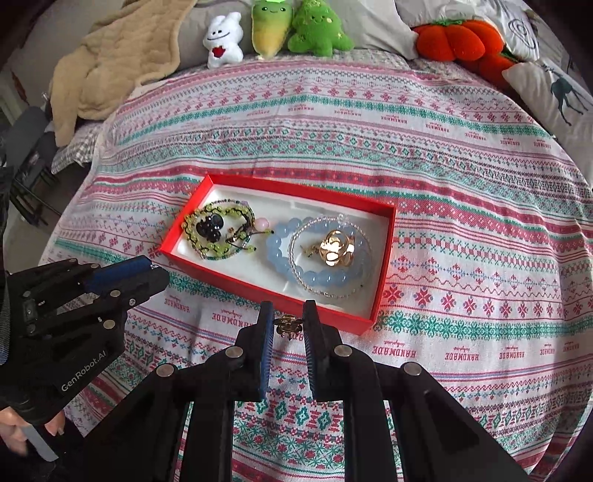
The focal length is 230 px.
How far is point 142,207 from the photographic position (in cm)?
27.0

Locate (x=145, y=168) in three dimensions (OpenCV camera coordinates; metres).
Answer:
(-0.257, -0.146, 0.328)

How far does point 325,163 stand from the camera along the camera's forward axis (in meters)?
0.26

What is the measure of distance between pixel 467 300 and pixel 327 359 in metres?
0.19

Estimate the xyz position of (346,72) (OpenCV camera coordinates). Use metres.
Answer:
(0.103, -0.326, 0.316)

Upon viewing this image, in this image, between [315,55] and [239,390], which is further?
[315,55]

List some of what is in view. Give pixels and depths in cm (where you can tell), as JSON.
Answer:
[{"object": "blue bead bracelet", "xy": [319, 256]}, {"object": "striped cloth", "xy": [463, 185], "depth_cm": 22.1}]

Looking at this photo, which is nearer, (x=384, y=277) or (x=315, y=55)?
(x=384, y=277)

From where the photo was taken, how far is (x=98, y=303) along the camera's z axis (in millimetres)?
106

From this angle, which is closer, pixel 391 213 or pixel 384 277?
pixel 384 277

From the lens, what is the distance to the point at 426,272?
18.9 cm

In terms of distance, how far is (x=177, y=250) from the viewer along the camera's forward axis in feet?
0.64

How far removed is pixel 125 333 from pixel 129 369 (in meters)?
0.04

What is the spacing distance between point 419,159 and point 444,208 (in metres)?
0.08

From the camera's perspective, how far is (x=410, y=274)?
0.636 feet

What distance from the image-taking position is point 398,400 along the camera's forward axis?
0.06 m

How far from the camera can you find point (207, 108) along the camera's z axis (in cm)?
36.7

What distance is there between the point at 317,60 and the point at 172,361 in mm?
549
